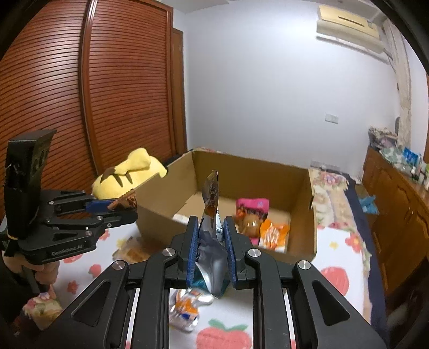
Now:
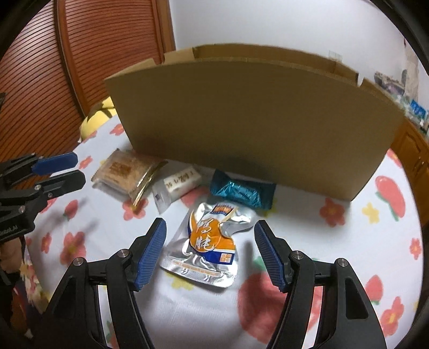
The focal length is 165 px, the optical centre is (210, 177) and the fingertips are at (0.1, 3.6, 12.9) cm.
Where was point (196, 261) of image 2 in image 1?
[177, 317]
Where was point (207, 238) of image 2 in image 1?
[184, 306]
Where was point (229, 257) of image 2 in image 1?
[194, 317]
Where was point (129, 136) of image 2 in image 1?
[141, 232]
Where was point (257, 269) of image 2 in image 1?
[210, 325]
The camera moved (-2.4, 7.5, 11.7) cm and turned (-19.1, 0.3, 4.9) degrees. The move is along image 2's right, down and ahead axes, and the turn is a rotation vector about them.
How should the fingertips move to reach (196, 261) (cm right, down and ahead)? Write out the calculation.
In image 1: (177, 317)
Lens distortion: too large to triangulate
Depth ≈ 11.2 cm
Right of the camera ≈ -1.0 cm
Down from the camera ≈ 6.3 cm
From the fingertips = (right, down, depth) - fingertips = (-1.0, 6.3, 11.2) - (0.1, 3.6, 12.9) = (-1.1, 2.7, -1.7) cm
Would closing now pinch that exact spot? no
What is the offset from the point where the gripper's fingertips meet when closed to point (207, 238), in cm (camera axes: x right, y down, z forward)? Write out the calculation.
In image 1: (184, 306)
Lens distortion: too large to triangulate
Depth ≈ 12.2 cm
Right of the camera ≈ -0.2 cm
Down from the camera ≈ 4.7 cm
From the fingertips = (right, down, depth) - fingertips = (-0.2, 4.7, 12.2) - (0.1, 3.6, 12.9) = (-0.3, 1.1, -0.7) cm
Would closing now pinch that exact spot? yes
